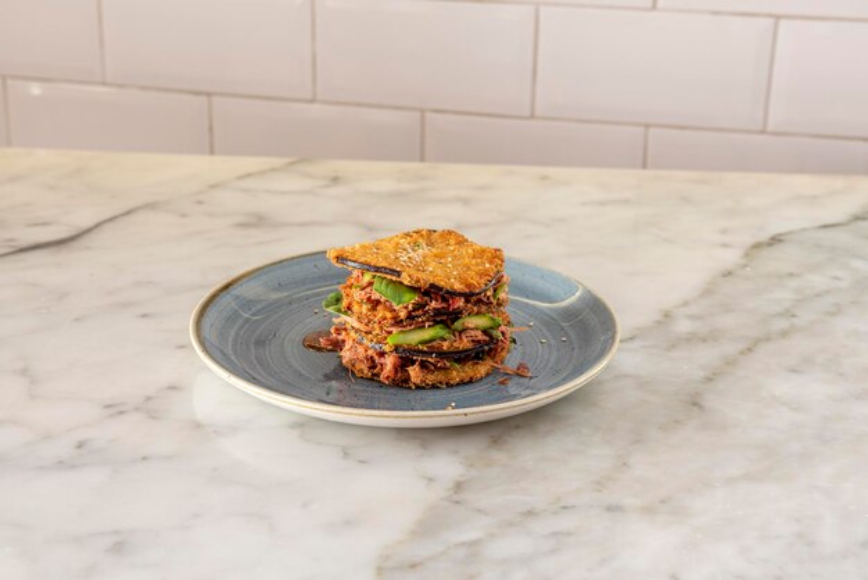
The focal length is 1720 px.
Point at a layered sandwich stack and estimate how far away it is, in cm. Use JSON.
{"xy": [420, 310], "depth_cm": 98.3}
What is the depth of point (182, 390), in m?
0.996
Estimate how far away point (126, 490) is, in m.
0.890
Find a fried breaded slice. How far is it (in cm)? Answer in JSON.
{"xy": [427, 261], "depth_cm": 100.3}
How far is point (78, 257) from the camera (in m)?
1.217
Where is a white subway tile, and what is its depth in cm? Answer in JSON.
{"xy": [653, 68], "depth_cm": 168.4}
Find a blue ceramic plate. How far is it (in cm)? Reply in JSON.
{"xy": [327, 390], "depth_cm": 98.1}
